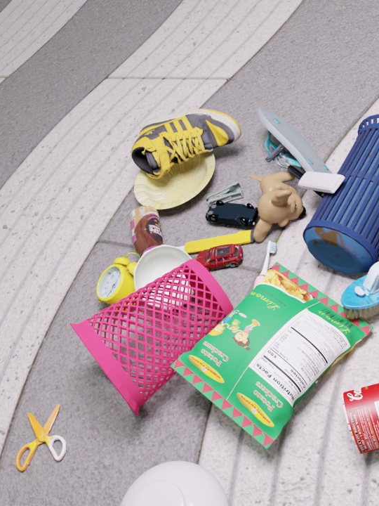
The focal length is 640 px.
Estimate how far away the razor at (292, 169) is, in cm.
116.6
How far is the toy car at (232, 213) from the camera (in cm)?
124.1
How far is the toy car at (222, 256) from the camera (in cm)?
119.3
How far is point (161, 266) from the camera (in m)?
1.145
